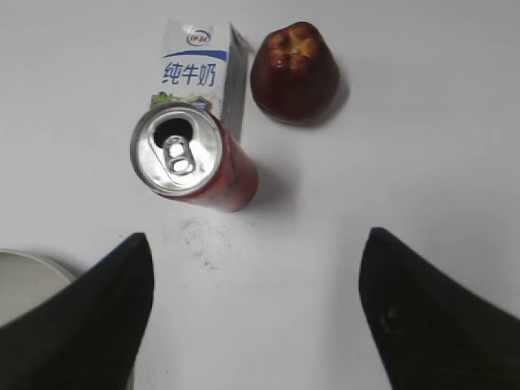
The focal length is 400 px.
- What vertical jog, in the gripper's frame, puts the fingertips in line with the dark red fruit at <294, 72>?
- 2.5 centimeters up
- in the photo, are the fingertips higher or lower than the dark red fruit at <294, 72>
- Lower
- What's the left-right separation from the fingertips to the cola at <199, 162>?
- 3.0 centimeters to the left
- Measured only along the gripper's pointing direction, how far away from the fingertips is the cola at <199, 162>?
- 10.3 centimeters
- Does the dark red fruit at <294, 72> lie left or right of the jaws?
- Right
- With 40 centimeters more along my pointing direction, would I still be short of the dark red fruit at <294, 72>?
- Nope
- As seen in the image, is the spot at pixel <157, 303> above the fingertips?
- Nope
